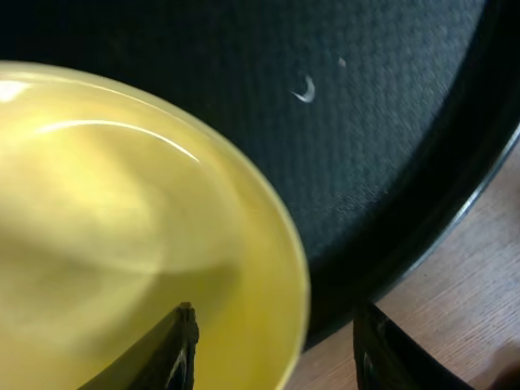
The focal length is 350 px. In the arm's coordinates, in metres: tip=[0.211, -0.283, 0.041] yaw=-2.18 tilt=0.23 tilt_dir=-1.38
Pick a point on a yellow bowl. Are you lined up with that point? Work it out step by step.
Yellow bowl: pixel (81, 226)
Going straight down, the gripper lands at: (259, 261)
Gap right in the picture ≈ -0.062 m
Gap up in the picture ≈ 0.013 m
Picture right, in the arm's axes = (cos(yaw), sin(yaw)) = (cos(-2.18), sin(-2.18)) = (-0.572, -0.820)
Picture up, in the arm's axes = (-sin(yaw), cos(yaw)) = (0.820, -0.572)
Move = gap right * picture right + gap up * picture up = -0.062 * (-0.572, -0.820) + 0.013 * (0.820, -0.572) = (0.046, 0.043) m
Goal = tip + move = (0.211, -0.283) + (0.046, 0.043) = (0.257, -0.240) m
Length of the move = sqrt(0.046^2 + 0.043^2) = 0.063 m
Lined up (within 0.02 m)? 0.063 >= 0.02, so no
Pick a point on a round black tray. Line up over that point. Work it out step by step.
Round black tray: pixel (418, 119)
Going straight down, the gripper lands at: (259, 261)
Gap right in the picture ≈ 0.064 m
Gap up in the picture ≈ 0.050 m
Picture right, in the arm's axes = (cos(yaw), sin(yaw)) = (cos(-2.18), sin(-2.18)) = (-0.572, -0.820)
Picture up, in the arm's axes = (-sin(yaw), cos(yaw)) = (0.820, -0.572)
Move = gap right * picture right + gap up * picture up = 0.064 * (-0.572, -0.820) + 0.050 * (0.820, -0.572) = (0.004, -0.081) m
Goal = tip + move = (0.211, -0.283) + (0.004, -0.081) = (0.215, -0.364) m
Length of the move = sqrt(0.004^2 + (-0.081)^2) = 0.081 m
Lined up before moving (within 0.02 m)? 0.081 >= 0.02, so no
